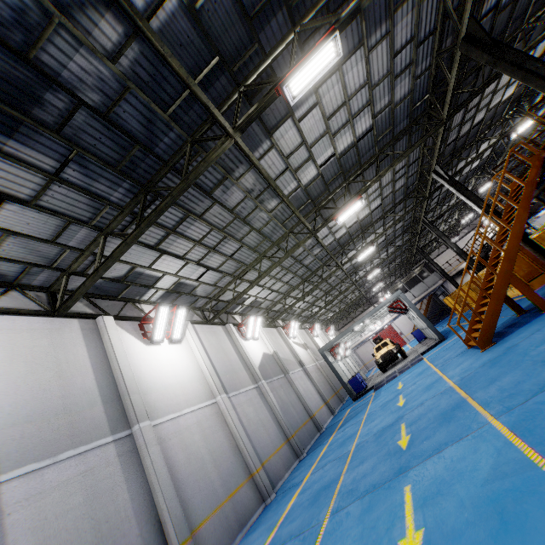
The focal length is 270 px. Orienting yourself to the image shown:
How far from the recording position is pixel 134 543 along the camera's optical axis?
6180 millimetres

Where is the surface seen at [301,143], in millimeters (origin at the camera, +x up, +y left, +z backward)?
(4727, -1045, -9984)

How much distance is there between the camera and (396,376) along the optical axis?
18000mm

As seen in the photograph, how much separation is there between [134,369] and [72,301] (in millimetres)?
2974

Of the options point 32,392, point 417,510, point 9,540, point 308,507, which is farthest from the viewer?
point 308,507

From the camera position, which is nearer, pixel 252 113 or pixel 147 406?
pixel 252 113

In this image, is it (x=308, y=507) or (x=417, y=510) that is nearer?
(x=417, y=510)

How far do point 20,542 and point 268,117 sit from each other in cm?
1118

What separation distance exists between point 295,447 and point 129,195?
13.4 meters

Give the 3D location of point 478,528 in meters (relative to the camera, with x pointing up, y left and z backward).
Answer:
(-2.89, -2.33, -3.08)

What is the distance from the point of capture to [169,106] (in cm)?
665

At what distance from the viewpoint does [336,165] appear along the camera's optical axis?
40.2 ft

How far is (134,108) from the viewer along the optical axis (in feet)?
20.6

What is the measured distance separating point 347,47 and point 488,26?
740 centimetres

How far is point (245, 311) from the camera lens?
19906 mm

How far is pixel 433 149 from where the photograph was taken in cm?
1619

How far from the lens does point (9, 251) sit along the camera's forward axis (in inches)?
285

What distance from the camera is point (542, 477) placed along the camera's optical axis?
3145 mm

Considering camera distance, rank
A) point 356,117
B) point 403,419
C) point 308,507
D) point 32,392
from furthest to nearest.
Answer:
point 356,117 → point 403,419 → point 308,507 → point 32,392

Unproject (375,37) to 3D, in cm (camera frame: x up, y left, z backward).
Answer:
(717, -315, -830)

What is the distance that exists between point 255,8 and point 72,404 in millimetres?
10545

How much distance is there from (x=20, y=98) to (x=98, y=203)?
110 inches

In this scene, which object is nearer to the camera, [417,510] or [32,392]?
[417,510]
